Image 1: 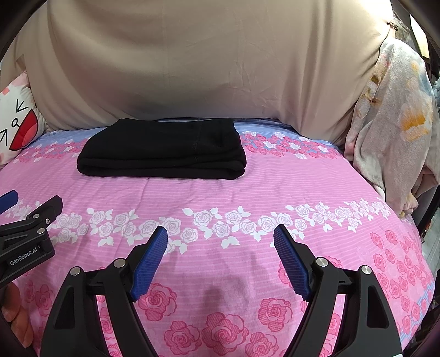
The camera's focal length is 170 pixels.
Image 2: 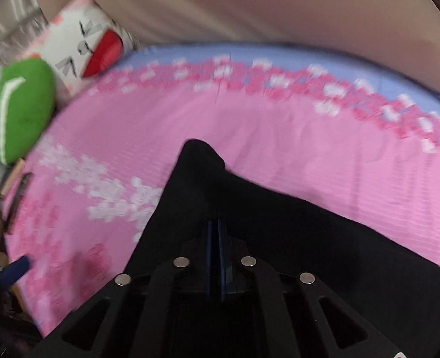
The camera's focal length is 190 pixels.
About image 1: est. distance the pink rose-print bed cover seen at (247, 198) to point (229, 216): 49 mm.
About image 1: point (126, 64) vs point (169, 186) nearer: Point (169, 186).
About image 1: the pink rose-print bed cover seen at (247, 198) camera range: 238 mm.
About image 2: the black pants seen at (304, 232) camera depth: 109 mm.
